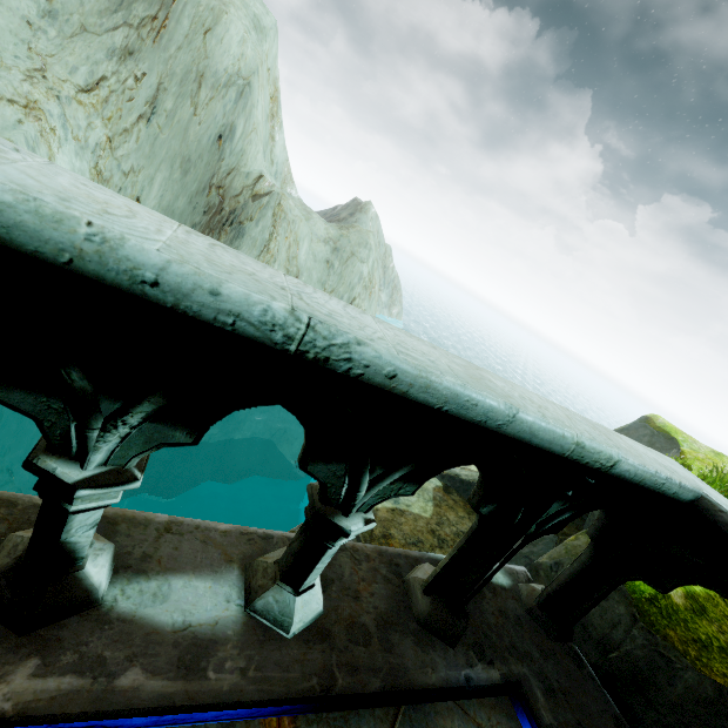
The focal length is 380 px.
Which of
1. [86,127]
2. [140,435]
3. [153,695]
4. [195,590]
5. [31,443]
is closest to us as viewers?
[140,435]

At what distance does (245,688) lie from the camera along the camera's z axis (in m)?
1.34

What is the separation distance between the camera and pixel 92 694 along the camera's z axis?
1131 millimetres

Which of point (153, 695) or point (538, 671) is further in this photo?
point (538, 671)

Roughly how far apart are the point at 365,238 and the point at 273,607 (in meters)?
24.8

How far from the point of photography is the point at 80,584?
1273 mm

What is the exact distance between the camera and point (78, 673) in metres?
1.15

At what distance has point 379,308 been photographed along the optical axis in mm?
38328

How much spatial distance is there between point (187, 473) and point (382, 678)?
2000 centimetres

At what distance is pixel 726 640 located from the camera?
2.33m

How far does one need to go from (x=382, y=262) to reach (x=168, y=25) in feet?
79.3

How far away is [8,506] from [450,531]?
5.48 meters

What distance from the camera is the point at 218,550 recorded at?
1717 mm

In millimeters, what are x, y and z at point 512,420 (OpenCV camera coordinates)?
(498, 189, 1260)

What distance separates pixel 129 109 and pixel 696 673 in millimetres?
23745

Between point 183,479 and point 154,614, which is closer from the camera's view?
point 154,614

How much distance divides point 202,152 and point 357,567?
71.1 ft

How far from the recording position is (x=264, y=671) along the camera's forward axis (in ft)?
4.63

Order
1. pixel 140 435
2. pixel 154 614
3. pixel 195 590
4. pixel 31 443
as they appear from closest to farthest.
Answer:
pixel 140 435
pixel 154 614
pixel 195 590
pixel 31 443

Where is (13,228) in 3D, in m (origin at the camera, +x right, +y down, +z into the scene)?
(-0.62, -0.24, 0.67)

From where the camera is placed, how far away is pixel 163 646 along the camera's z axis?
1.32 meters

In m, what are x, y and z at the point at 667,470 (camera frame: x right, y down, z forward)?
(1.49, 0.52, 1.84)

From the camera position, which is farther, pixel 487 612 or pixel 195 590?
pixel 487 612
